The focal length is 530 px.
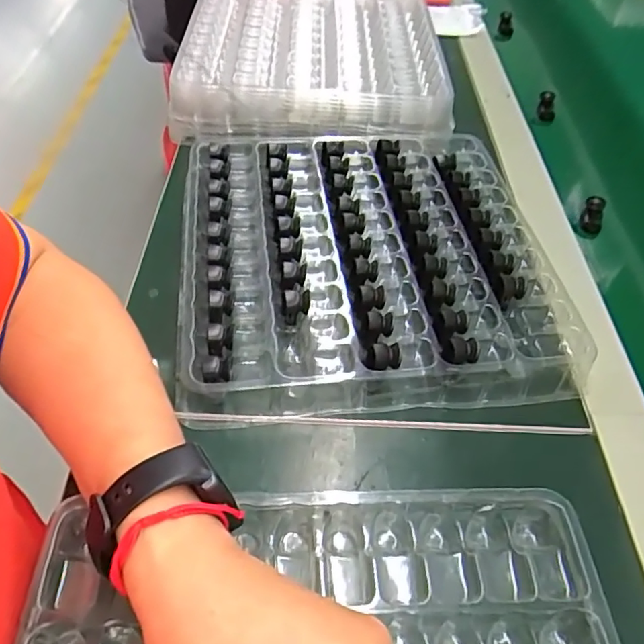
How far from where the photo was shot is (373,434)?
1.039 feet

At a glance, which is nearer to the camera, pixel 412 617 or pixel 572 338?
pixel 412 617

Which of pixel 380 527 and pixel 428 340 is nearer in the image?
pixel 380 527

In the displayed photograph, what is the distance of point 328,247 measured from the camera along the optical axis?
38.5cm

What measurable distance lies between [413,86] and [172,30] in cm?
109.2

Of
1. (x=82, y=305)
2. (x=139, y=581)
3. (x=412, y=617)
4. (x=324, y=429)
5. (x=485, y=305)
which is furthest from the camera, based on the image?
(x=485, y=305)

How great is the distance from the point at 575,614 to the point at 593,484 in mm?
84

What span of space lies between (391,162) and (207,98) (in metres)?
0.170

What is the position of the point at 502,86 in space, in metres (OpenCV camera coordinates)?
(0.202, -0.263, 0.597)

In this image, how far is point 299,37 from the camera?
54.3cm

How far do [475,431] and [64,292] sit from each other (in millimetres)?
246

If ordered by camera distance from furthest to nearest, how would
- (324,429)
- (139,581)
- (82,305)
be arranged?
(324,429) > (82,305) > (139,581)

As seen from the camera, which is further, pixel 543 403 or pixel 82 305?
pixel 543 403

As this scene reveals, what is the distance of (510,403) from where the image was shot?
332 mm

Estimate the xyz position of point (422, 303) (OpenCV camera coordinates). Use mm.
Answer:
(65, -12, 344)

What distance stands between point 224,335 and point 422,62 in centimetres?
37.9

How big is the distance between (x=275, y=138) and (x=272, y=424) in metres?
0.269

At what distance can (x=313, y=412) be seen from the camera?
1.057 ft

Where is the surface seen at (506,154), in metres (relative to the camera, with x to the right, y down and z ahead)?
(0.175, -0.159, 0.506)

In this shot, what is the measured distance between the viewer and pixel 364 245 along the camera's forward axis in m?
0.382

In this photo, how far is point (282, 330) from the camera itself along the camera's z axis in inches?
13.58

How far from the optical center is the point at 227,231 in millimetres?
384

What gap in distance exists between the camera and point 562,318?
351 millimetres
